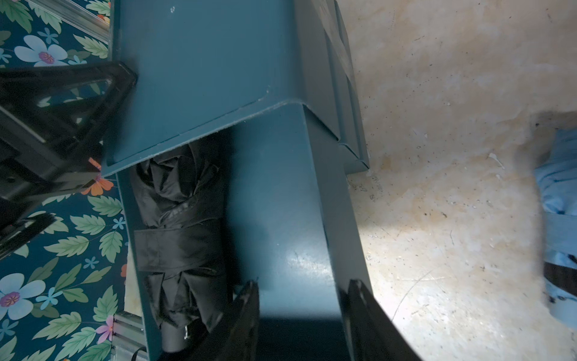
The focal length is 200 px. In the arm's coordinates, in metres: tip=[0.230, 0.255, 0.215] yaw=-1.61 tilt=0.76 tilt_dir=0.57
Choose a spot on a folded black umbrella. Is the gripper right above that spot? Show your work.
Folded black umbrella: pixel (181, 234)
Going straight down, the gripper lands at: (369, 236)
Offset right in the image ≈ -0.098 m
Offset up in the image ≈ 0.017 m
Image right, in the arm's axes = (cos(yaw), sin(yaw)) = (cos(-1.61), sin(-1.61)) = (-0.039, -0.999)
Image up, in the arm's axes = (-sin(yaw), cos(yaw)) = (0.999, -0.039)
Move = offset right · image right + offset up · image up = -0.098 · (-0.039, -0.999) + 0.017 · (0.999, -0.039) = (0.021, 0.097) m
Goal = tip + move = (0.230, 0.255) + (0.021, 0.097) = (0.251, 0.352) m
Distance to move = √(0.021² + 0.097²) = 0.099 m
Lined up (within 0.02 m)? 0.099 ≥ 0.02, so no
